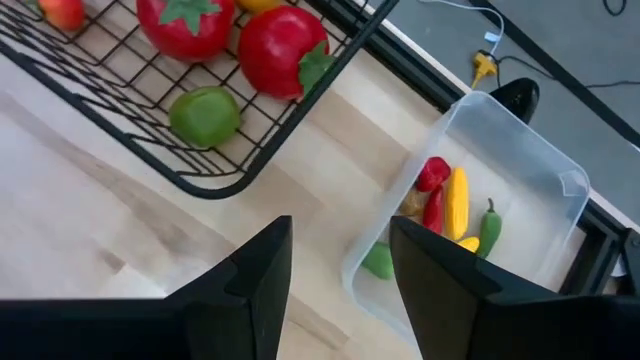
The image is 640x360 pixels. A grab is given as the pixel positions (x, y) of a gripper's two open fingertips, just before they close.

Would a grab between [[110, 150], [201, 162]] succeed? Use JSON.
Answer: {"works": false, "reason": "blocked"}

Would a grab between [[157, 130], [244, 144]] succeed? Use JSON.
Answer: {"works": true}

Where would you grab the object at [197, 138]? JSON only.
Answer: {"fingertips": [[185, 89], [224, 167]]}

